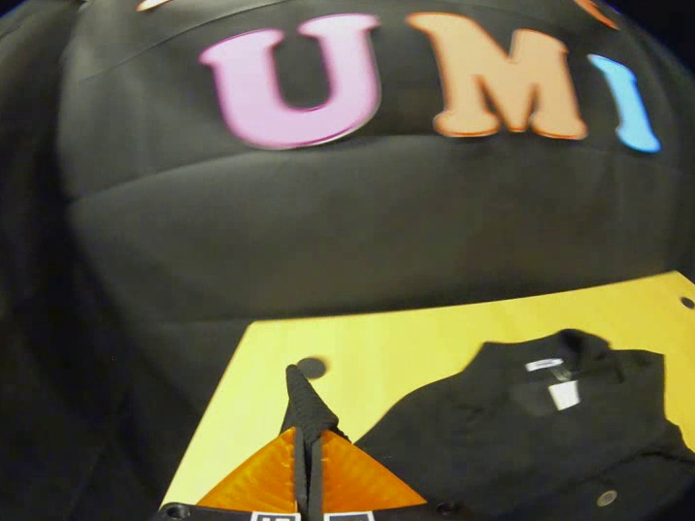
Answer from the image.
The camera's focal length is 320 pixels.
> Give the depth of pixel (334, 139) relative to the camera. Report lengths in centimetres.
47.6 cm or so.
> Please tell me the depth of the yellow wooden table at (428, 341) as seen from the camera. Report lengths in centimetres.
About 42.3 cm from the camera.
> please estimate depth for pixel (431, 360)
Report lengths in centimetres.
Close to 38.4 cm.
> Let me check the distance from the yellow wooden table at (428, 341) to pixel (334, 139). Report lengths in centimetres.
Close to 38.9 cm.
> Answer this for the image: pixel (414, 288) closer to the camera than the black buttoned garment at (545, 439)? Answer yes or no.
No
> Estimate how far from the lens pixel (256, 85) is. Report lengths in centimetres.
It's 43.9 cm away.
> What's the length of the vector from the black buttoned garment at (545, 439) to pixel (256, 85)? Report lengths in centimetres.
It comes to 68.7 cm.
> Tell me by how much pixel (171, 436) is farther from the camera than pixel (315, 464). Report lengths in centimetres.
About 51.9 cm.
